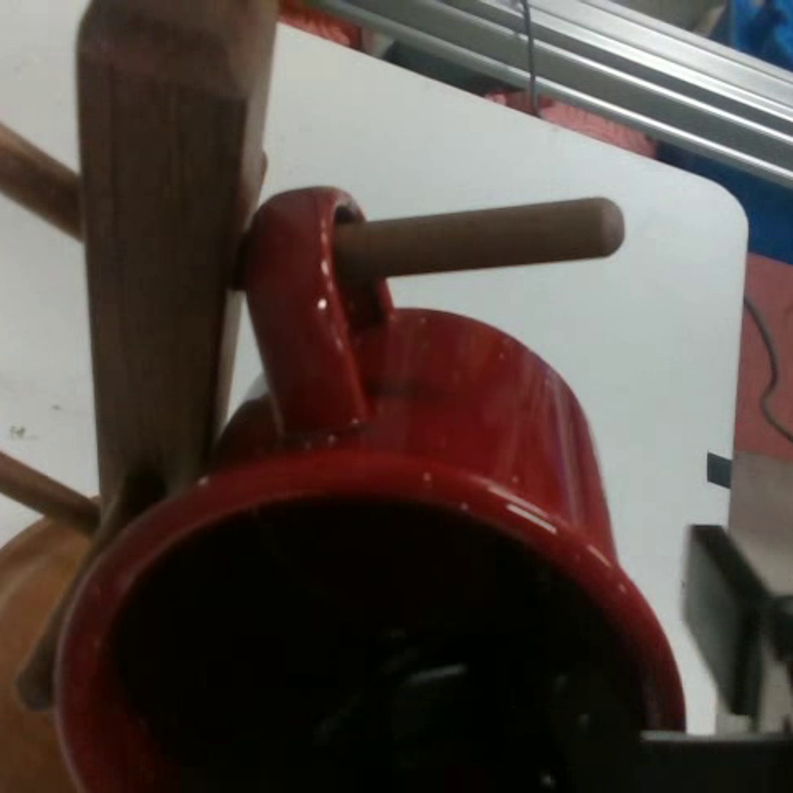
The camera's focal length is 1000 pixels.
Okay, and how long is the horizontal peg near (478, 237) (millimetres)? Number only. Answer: 46
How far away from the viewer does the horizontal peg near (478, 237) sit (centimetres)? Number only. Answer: 15.4
